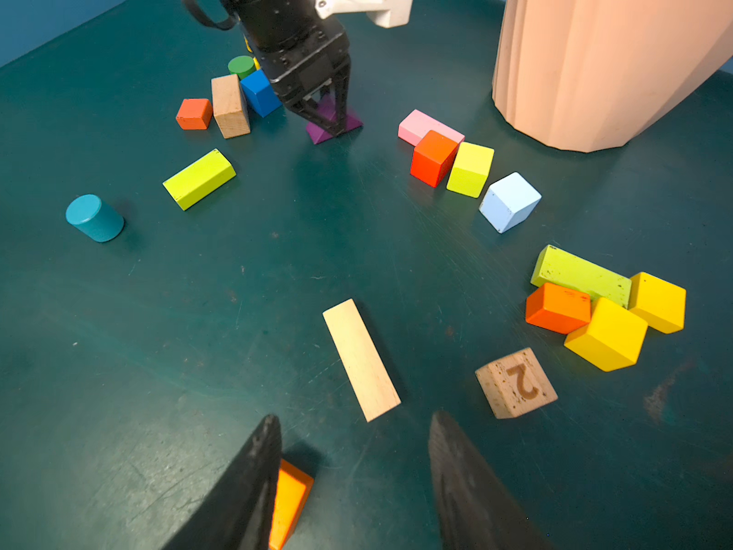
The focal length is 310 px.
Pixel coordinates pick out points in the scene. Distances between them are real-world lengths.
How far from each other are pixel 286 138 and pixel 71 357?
0.867ft

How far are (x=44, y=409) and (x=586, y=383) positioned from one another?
0.386 metres

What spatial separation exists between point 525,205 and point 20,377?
0.411 m

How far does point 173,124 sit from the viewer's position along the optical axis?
338 millimetres

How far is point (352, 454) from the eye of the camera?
207 millimetres

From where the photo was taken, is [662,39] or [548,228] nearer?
[662,39]

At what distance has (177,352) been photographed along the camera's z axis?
9.12 inches

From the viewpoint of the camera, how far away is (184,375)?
0.225m

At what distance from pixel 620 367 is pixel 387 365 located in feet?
0.506

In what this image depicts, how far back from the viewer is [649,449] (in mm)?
213

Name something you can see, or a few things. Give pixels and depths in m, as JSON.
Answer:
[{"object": "wooden plank", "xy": [360, 359], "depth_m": 0.218}, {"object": "mat", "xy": [243, 285], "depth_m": 0.256}, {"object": "blue block", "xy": [259, 93], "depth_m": 0.320}]

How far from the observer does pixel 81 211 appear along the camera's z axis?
0.250 metres

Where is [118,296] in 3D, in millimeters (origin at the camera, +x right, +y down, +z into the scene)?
(-210, 16, 250)

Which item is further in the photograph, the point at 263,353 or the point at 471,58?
the point at 471,58

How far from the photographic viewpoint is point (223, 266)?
26.3 cm

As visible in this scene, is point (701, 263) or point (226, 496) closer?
point (226, 496)

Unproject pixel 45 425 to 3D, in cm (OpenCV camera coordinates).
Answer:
(-22.7, 9.8, 20.9)

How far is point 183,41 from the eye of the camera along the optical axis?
0.410 metres
